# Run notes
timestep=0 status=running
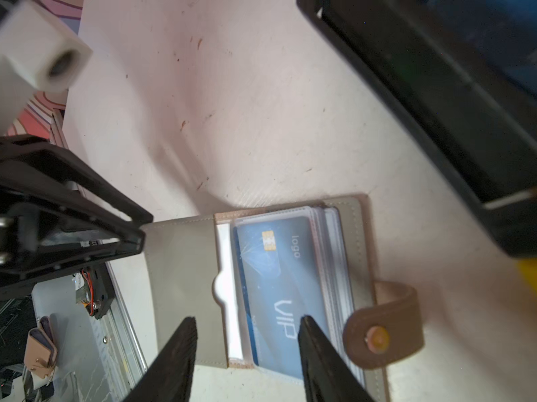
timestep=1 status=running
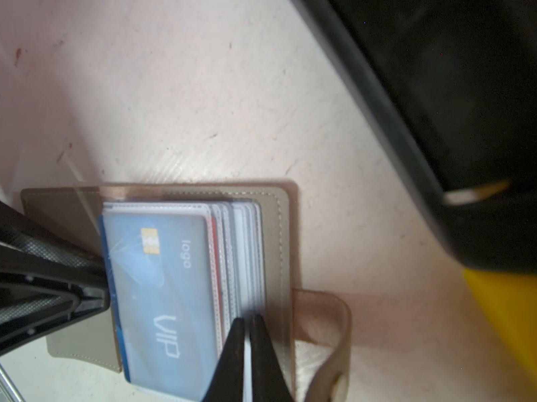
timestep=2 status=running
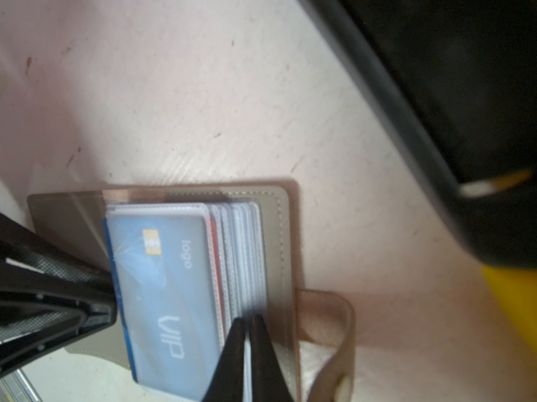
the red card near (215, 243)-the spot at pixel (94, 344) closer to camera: the red card near (215, 243)
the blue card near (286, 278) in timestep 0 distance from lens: 0.14m
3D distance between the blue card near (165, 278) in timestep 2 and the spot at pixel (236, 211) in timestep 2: 0.05m
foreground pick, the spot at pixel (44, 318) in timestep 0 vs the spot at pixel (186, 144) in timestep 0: the spot at pixel (186, 144) in timestep 0
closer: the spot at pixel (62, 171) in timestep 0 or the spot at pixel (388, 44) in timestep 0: the spot at pixel (388, 44) in timestep 0
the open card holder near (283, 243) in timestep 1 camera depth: 0.09m
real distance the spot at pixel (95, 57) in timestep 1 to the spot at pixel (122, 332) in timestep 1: 0.13m
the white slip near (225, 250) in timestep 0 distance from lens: 0.17m
